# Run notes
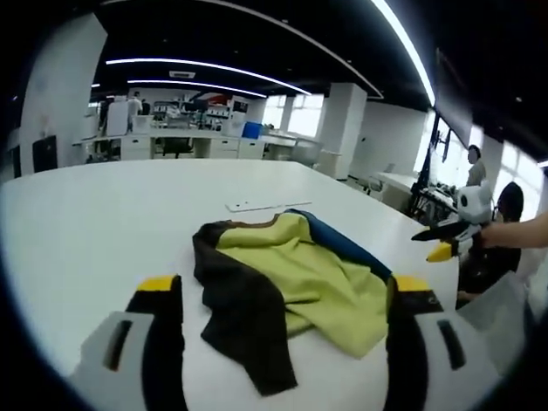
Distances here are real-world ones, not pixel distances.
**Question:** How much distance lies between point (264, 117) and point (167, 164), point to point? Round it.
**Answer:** Somewhere around 672 centimetres.

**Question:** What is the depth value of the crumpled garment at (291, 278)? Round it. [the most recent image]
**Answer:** 28 centimetres.

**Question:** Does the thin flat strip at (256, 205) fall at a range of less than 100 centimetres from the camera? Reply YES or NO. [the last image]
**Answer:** YES

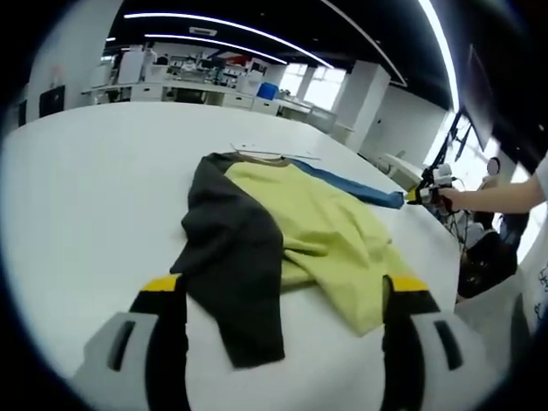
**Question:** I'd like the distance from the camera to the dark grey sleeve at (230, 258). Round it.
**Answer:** 17 centimetres.

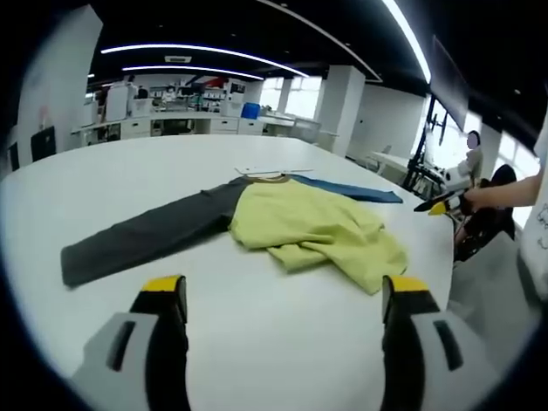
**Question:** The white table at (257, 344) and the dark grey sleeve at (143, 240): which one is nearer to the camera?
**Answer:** Looks like the white table.

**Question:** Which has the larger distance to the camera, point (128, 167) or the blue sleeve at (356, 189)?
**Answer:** The blue sleeve at (356, 189) lies farther out.

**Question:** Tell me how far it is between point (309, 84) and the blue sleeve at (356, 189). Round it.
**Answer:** About 621 centimetres.

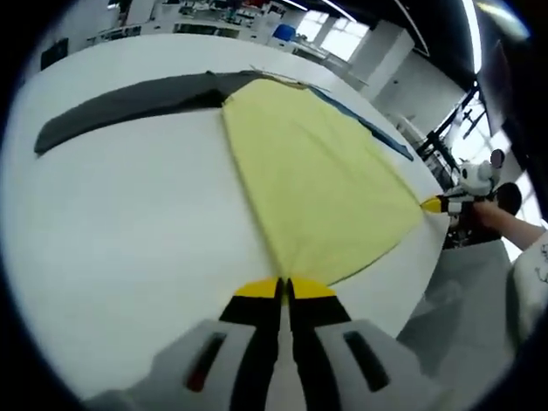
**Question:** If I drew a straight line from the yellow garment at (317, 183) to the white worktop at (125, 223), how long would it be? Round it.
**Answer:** About 19 centimetres.

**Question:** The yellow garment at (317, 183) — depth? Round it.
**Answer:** I'd estimate 20 centimetres.

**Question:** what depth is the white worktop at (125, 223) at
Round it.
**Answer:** 10 centimetres from the camera.

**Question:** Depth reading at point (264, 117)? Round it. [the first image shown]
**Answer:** 663 centimetres or so.

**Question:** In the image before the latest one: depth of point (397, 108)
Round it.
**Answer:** Maybe 378 centimetres.

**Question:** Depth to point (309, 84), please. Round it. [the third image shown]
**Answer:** Somewhere near 519 centimetres.

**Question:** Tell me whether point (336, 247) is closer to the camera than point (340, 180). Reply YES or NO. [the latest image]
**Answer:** YES

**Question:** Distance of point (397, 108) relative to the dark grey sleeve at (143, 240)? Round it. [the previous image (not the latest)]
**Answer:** Best guess: 578 centimetres.

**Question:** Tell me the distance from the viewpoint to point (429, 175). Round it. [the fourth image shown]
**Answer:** 55 centimetres or so.

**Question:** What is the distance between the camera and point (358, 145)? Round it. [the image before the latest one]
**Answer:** Roughly 486 centimetres from the viewpoint.

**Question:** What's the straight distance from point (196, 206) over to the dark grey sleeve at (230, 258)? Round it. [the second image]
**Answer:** Straight line: 8 centimetres.

